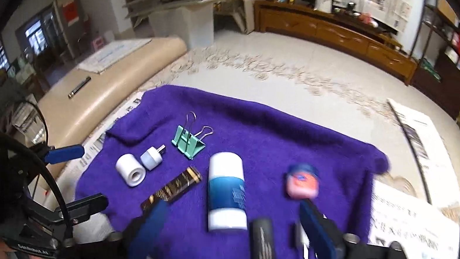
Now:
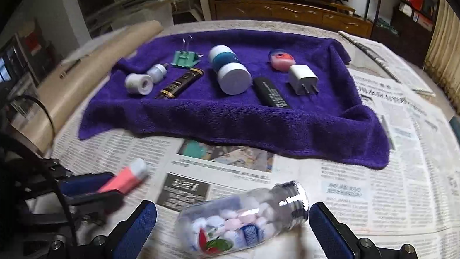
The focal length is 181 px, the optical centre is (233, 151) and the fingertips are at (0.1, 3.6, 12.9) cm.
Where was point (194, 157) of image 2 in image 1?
out of view
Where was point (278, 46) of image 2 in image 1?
[308, 144]
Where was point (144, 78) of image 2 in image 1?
[135, 170]
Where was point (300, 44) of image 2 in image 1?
[336, 148]
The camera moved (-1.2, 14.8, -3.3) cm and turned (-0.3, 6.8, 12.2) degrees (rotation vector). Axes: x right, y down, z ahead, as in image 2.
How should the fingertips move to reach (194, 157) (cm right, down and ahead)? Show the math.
Same point in image 1: out of view, so can't triangulate
Depth: about 16.1 cm
Right of the camera = (x - centre x) * depth / focal length = (194 - 233) * 16.1 / 181 = -3.5 cm
Down from the camera = (y - centre y) * depth / focal length = (157 - 151) * 16.1 / 181 = 0.5 cm
Offset = (right, down, depth) - fingertips = (-3.5, 0.5, 16.1) - (0.1, 3.6, 12.9) = (-3.6, -3.1, 3.2) cm
Is that point where the fingertips would close? no
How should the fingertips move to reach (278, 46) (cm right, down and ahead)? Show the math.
Same point in image 1: (308, 144)
Lens distortion: too large to triangulate
Depth: about 26.0 cm
Right of the camera: about 7.6 cm
Down from the camera: about -17.7 cm
Offset = (right, down, depth) - fingertips = (7.6, -17.7, 26.0) - (0.1, 3.6, 12.9) = (7.5, -21.3, 13.1) cm
Is that point where the fingertips would close? no
